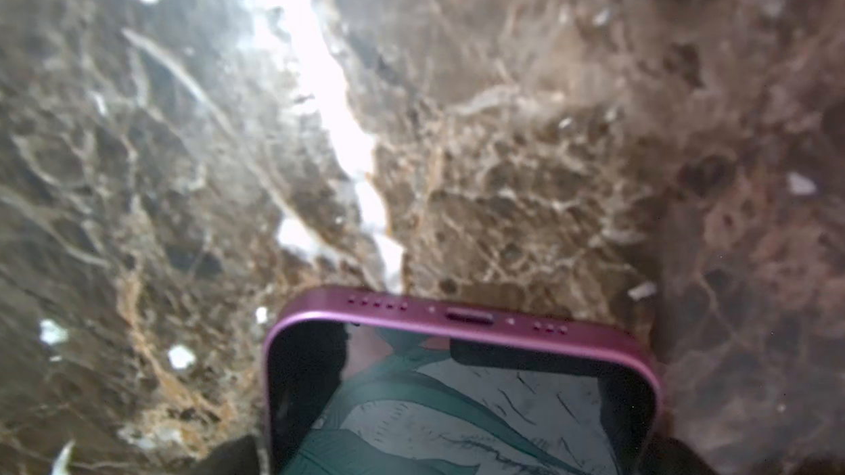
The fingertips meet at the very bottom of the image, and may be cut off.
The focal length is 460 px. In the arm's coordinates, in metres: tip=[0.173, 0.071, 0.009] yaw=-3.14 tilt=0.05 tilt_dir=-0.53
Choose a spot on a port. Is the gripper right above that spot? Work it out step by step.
Port: at (465, 314)
Going straight down, the gripper lands at: (447, 464)
Error right in the picture ≈ 0.003 m
Error up in the picture ≈ 0.036 m
Picture right, in the arm's axes = (cos(yaw), sin(yaw)) = (cos(-3.14), sin(-3.14)) = (-1.000, -0.002)
Picture up, in the arm's axes = (-sin(yaw), cos(yaw)) = (0.002, -1.000)
Move = error right × picture right + error up × picture up = 0.003 × (-1.000, -0.002) + 0.036 × (0.002, -1.000) = (-0.003, -0.036) m
Target = tip + move = (0.173, 0.071) + (-0.003, -0.036) = (0.170, 0.035) m
Distance to move = √((-0.003)² + (-0.036)²) = 0.036 m
Lined up (within 0.02 m)? 0.036 ≥ 0.02, so no
